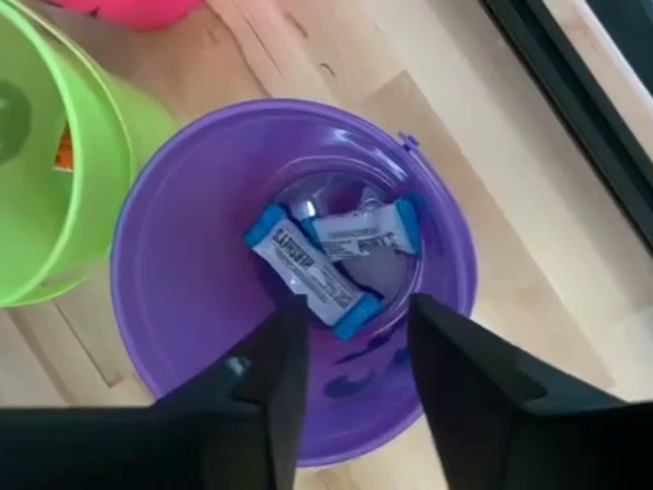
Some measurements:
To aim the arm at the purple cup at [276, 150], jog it 4 centimetres to the left and 2 centimetres up.
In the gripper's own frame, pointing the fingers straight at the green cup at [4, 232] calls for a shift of 21 centimetres to the left and 3 centimetres down.
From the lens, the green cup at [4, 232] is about 27 centimetres away.
